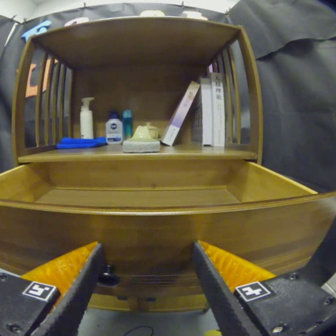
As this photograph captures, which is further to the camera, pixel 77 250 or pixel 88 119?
pixel 88 119

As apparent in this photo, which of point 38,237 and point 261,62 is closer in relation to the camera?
point 38,237

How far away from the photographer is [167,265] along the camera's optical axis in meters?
0.144

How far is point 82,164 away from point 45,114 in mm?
201

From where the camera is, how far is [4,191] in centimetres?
22.6

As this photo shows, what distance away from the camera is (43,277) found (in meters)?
0.069

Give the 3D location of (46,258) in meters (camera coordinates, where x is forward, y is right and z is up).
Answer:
(0.133, -0.119, -0.105)

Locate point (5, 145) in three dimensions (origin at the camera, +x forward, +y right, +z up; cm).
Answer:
(77.1, -96.9, 17.0)

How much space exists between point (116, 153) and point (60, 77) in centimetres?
42.4

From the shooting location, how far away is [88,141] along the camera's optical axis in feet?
1.587

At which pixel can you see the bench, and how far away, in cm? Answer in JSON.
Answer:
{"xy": [98, 154], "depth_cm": 32.4}

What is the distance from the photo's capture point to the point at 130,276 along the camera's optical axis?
5.65 inches

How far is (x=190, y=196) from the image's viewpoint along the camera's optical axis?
408 millimetres

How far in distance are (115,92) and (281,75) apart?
0.778 metres

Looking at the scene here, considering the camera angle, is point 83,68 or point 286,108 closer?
point 83,68

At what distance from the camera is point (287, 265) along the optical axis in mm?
165

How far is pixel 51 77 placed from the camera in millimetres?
386

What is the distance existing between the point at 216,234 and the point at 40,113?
470 mm
